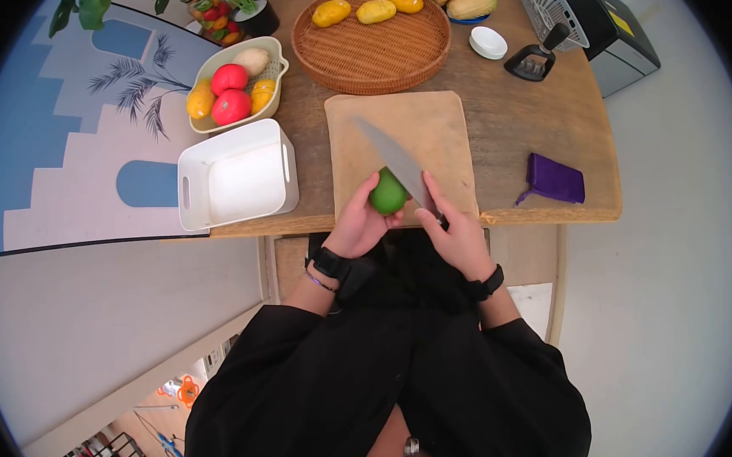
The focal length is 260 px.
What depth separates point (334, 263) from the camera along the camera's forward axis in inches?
14.41

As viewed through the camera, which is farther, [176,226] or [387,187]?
[176,226]

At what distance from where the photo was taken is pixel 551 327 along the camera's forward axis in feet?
4.07

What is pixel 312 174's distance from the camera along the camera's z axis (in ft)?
1.65

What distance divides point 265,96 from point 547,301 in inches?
65.41

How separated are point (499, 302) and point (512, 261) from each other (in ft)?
3.50

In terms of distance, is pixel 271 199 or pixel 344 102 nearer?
pixel 344 102

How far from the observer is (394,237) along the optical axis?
0.69 m

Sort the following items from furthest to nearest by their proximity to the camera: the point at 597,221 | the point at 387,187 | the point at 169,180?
the point at 597,221, the point at 169,180, the point at 387,187

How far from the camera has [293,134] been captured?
50.7 centimetres

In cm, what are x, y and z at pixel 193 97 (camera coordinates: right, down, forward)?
(-34.5, -27.4, 39.5)

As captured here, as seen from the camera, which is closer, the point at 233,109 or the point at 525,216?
the point at 233,109

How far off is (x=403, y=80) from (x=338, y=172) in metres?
0.22

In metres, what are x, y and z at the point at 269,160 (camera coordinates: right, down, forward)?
(-0.209, -0.150, 0.528)

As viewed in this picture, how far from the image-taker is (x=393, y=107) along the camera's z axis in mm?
469

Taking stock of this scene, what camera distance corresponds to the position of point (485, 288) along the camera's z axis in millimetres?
337

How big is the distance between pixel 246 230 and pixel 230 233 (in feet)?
0.14

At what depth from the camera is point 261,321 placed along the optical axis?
35.8cm

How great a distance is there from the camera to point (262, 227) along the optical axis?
515mm

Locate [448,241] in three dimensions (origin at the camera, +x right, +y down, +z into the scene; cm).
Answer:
(11.3, 1.7, 34.9)

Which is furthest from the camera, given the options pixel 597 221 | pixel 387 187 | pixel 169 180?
pixel 597 221

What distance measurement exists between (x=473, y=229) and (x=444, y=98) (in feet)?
0.93

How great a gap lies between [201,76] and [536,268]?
1.65 m
